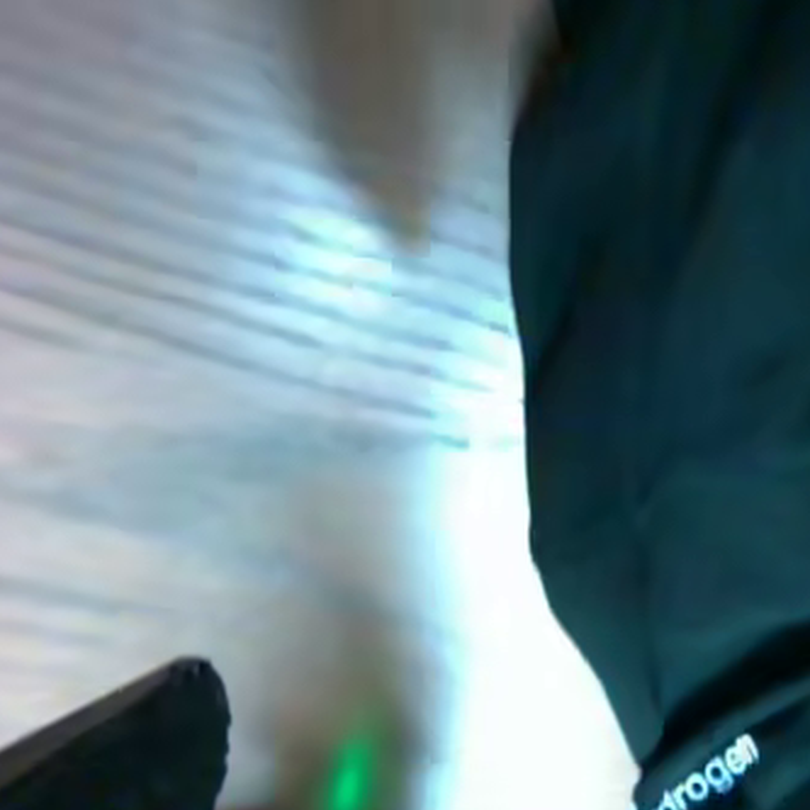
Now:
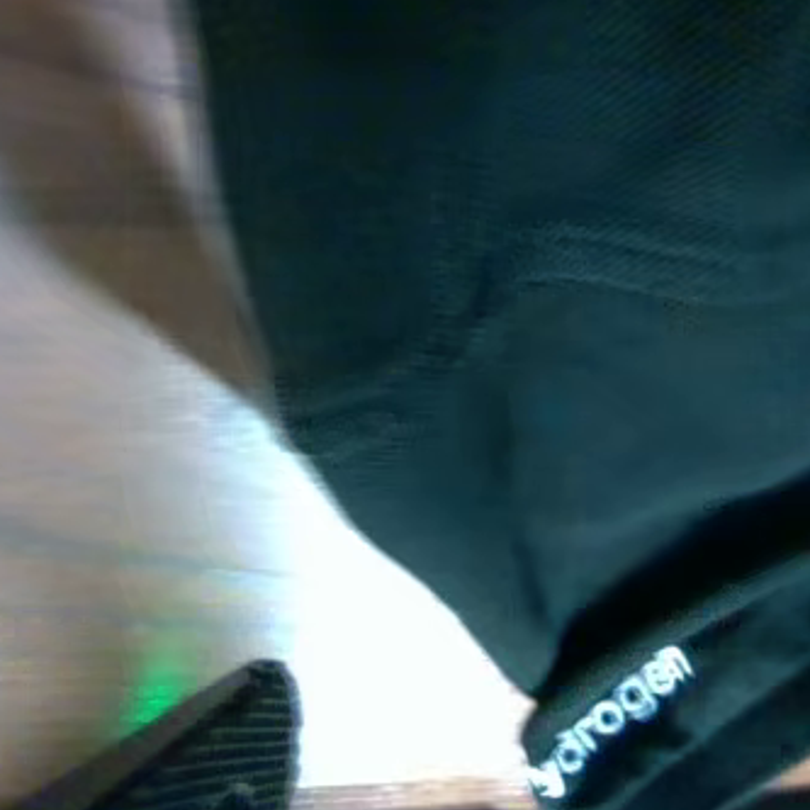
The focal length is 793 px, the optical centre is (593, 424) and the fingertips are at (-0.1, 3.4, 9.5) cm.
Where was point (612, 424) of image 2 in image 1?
[713, 567]
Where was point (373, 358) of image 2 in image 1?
[584, 522]
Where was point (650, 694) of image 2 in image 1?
[728, 773]
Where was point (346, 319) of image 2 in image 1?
[575, 498]
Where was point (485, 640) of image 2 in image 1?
[622, 719]
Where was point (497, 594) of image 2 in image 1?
[633, 684]
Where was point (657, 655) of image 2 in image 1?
[736, 742]
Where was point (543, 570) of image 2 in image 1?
[661, 667]
